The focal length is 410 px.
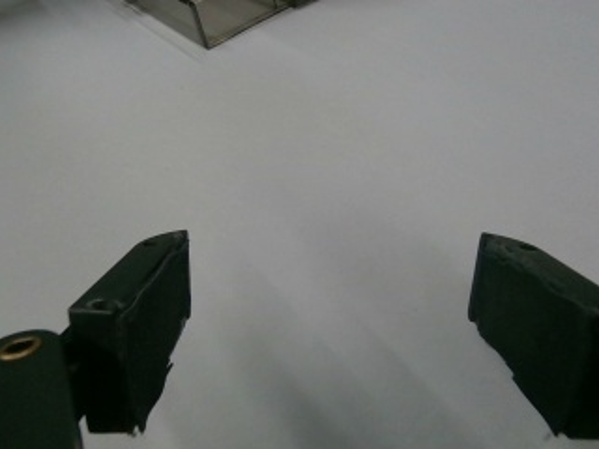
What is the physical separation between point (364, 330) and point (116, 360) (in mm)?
90

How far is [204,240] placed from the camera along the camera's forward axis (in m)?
0.169

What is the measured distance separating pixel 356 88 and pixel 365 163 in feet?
0.204

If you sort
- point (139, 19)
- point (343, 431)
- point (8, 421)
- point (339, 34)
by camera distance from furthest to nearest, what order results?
1. point (139, 19)
2. point (339, 34)
3. point (343, 431)
4. point (8, 421)

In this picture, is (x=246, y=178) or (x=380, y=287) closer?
(x=380, y=287)

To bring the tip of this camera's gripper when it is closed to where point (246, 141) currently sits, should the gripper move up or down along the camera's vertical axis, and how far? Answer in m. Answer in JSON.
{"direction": "up", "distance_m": 0.049}

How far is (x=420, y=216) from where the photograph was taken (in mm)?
165

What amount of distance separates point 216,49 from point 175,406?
9.12 inches

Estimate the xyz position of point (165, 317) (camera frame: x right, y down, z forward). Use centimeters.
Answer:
(-2.7, 1.8, 8.0)

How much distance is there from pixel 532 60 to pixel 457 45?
0.139 ft

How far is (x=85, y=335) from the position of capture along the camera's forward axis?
0.063 meters

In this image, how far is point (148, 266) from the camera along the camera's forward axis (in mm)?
78

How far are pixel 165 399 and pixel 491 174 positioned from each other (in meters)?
0.154

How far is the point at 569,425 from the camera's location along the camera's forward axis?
0.227ft

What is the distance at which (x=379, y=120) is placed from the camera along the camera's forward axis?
0.207 m

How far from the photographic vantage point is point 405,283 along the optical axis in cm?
14.7

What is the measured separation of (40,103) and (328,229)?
21.3 cm

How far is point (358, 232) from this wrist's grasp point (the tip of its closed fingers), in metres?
0.053

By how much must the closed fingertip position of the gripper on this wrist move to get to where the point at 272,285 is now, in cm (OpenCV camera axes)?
(-1.6, 1.6, 3.9)

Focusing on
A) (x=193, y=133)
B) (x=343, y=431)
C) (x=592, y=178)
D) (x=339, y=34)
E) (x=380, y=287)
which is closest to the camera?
(x=343, y=431)

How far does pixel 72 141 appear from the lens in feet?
0.734

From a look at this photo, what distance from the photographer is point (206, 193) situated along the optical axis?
0.186m

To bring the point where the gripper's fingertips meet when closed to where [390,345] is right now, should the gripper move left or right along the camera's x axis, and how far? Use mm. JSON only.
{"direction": "right", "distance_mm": 23}

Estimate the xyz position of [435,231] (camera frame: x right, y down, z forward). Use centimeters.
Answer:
(5.3, 0.3, 16.0)

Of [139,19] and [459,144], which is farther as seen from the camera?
[139,19]

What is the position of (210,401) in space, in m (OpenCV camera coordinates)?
(-0.028, 0.056, 0.127)

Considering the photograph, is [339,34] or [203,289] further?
[339,34]
